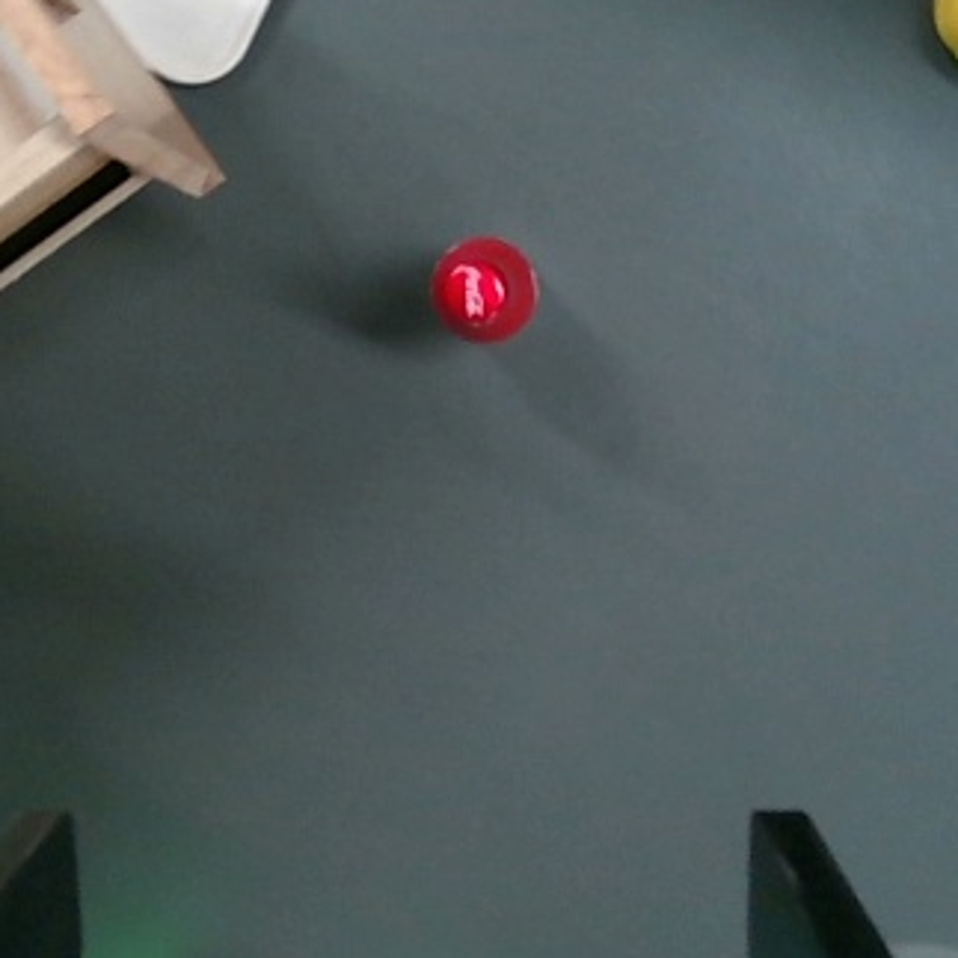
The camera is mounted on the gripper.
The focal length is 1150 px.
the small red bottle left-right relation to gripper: right
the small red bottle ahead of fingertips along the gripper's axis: 34.9cm
